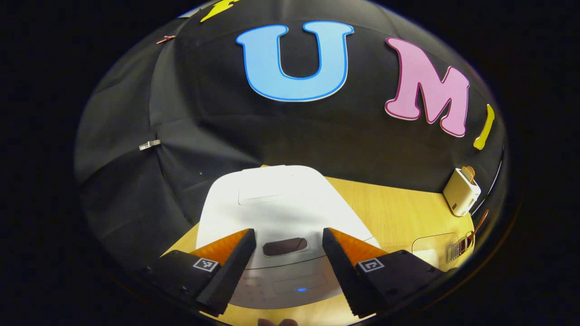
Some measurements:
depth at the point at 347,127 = 38.7 centimeters
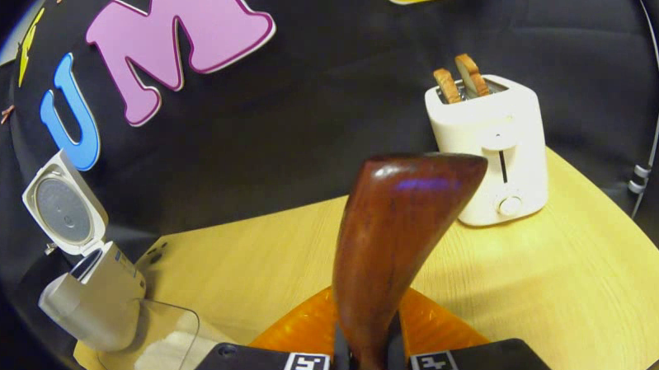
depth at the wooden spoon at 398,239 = 6.5 centimeters
